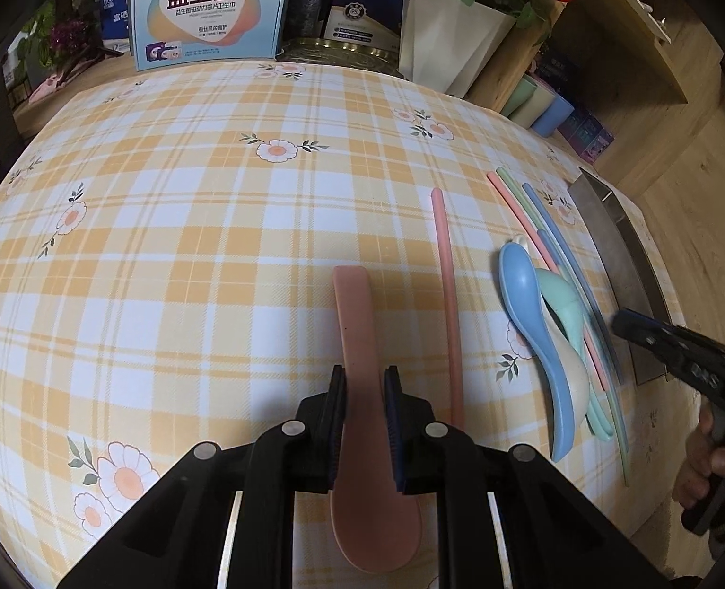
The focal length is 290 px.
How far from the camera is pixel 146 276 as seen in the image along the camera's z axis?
125 mm

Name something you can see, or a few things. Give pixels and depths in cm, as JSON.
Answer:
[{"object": "checked desk", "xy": [224, 268], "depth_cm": 13.9}]

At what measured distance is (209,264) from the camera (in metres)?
0.138

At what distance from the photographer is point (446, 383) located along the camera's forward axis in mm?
142

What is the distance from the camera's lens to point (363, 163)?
8.03 inches

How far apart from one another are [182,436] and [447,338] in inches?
5.61

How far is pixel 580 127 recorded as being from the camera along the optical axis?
1.592 ft

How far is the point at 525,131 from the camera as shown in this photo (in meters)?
0.371

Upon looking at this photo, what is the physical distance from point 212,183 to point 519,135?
1.378 feet

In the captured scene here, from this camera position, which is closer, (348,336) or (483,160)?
(348,336)

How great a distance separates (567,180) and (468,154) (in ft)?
0.691

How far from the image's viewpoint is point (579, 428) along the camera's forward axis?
149 millimetres

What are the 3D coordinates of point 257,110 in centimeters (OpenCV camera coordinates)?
(-9.4, -16.6, 21.2)

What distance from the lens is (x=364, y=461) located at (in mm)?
107

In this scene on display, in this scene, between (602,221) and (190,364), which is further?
(602,221)

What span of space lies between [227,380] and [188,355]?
22 millimetres

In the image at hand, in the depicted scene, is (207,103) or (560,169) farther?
(560,169)

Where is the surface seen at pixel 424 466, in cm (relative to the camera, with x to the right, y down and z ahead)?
(1.7, 4.6, 6.7)
